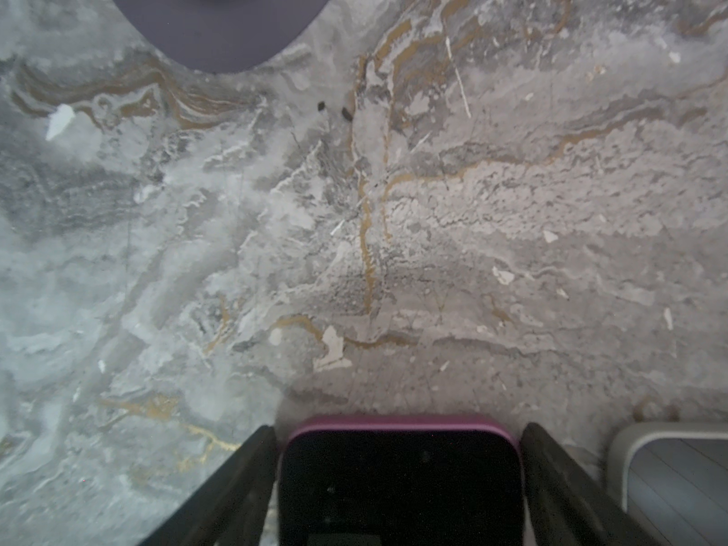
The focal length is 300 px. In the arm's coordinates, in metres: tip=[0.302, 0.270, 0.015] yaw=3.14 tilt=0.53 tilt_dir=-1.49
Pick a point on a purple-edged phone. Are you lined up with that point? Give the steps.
Purple-edged phone: at (380, 480)
Spot straight below the gripper: (393, 441)
Offset right in the image ≈ -0.004 m
Offset up in the image ≈ -0.007 m
Image right, in the arm's axes = (cos(yaw), sin(yaw)) = (cos(3.14), sin(3.14)) = (-1.000, 0.002)
Image up, in the arm's axes = (-sin(yaw), cos(yaw)) = (-0.002, -1.000)
Move = offset right * image right + offset up * image up = -0.004 * (-1.000, 0.002) + (-0.007) * (-0.002, -1.000) = (0.004, 0.007) m
Target = tip + move = (0.302, 0.270) + (0.004, 0.007) = (0.306, 0.277) m
Distance to move = sqrt(0.004^2 + 0.007^2) = 0.008 m
Lined up (within 0.02 m)? 0.008 < 0.02, so yes
